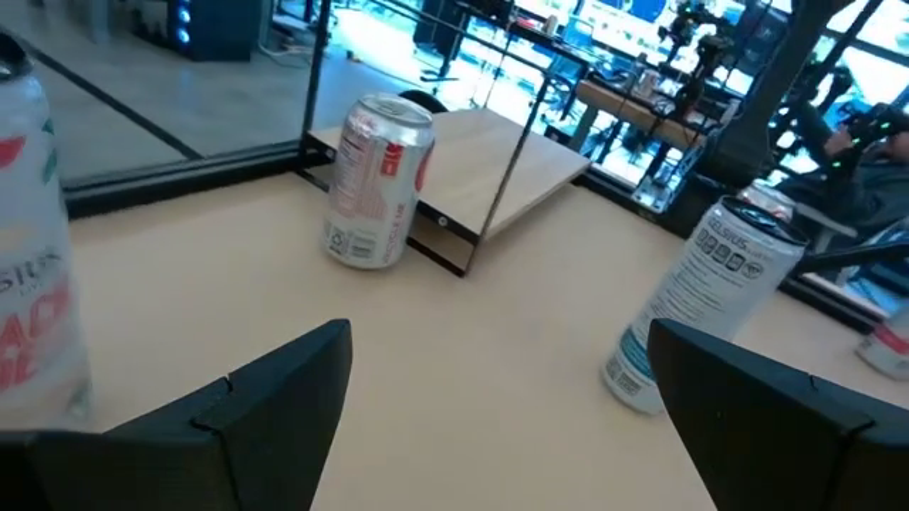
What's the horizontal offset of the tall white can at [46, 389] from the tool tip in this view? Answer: 179mm left, roughly.
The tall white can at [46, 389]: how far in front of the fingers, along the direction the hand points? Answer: Estimated 59mm.
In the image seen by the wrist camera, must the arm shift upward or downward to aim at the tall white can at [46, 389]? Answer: Move down in the image.
